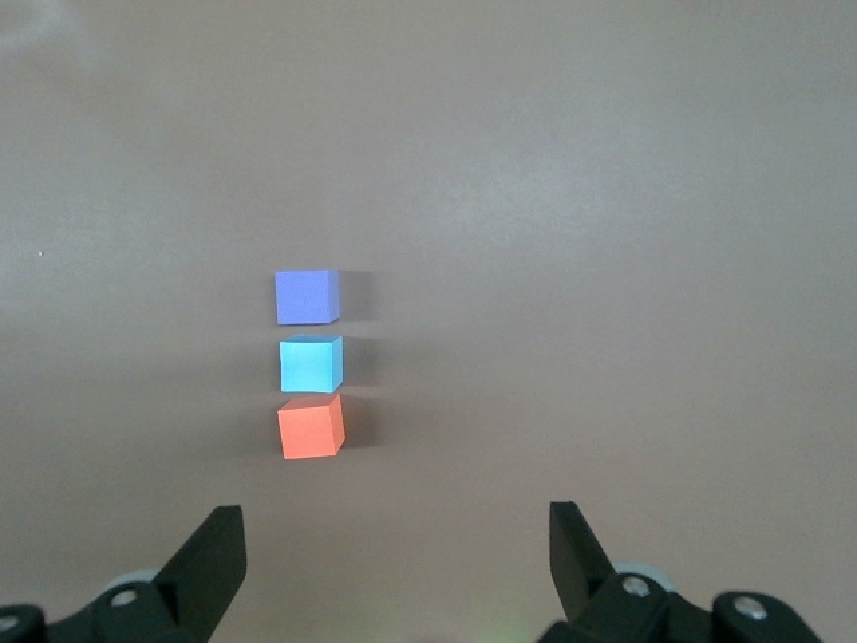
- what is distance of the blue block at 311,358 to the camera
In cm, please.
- The camera is 59.1cm from the blue block at 311,358.
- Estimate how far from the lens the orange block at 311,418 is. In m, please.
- It's roughly 0.605m from the lens.
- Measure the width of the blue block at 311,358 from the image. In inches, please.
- Around 2.7in, I'd say.
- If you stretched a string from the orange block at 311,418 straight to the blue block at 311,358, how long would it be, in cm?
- 7.3cm or so.
